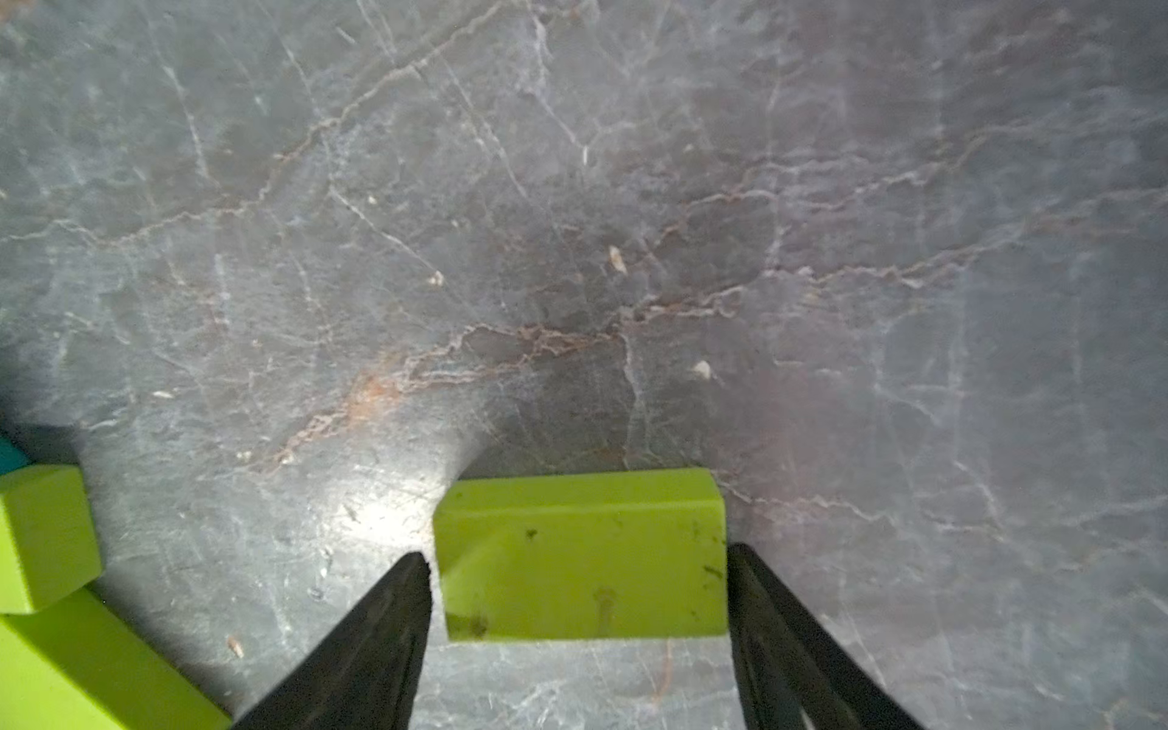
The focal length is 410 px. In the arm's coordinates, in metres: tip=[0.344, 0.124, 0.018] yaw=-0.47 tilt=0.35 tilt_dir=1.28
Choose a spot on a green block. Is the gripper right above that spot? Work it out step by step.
Green block: pixel (590, 556)
Spot straight below the gripper: (577, 586)
Offset right in the picture ≈ 0.003 m
Offset up in the picture ≈ 0.013 m
Picture right, in the arm's axes = (cos(yaw), sin(yaw)) = (cos(-0.47), sin(-0.47)) = (0.892, -0.453)
Picture up, in the arm's axes = (-sin(yaw), cos(yaw)) = (0.453, 0.892)
Move = offset right × picture right + offset up × picture up = 0.003 × (0.892, -0.453) + 0.013 × (0.453, 0.892) = (0.009, 0.010) m
Target = tip + move = (0.344, 0.124) + (0.009, 0.010) = (0.353, 0.134) m
Length of the move = √(0.009² + 0.010²) = 0.013 m
Lined up (within 0.02 m)? 0.013 < 0.02, so yes
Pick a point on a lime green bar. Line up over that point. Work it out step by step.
Lime green bar: pixel (99, 695)
Spot straight below the gripper: (577, 586)
Offset right in the picture ≈ -0.118 m
Offset up in the picture ≈ -0.030 m
Picture right, in the arm's axes = (cos(yaw), sin(yaw)) = (cos(-0.47), sin(-0.47)) = (0.892, -0.453)
Picture up, in the arm's axes = (-sin(yaw), cos(yaw)) = (0.453, 0.892)
Move = offset right × picture right + offset up × picture up = -0.118 × (0.892, -0.453) + (-0.030) × (0.453, 0.892) = (-0.119, 0.027) m
Target = tip + move = (0.344, 0.124) + (-0.119, 0.027) = (0.225, 0.151) m
Length of the move = √((-0.119)² + 0.027²) = 0.122 m
Already lined up (within 0.02 m)? 0.122 ≥ 0.02, so no
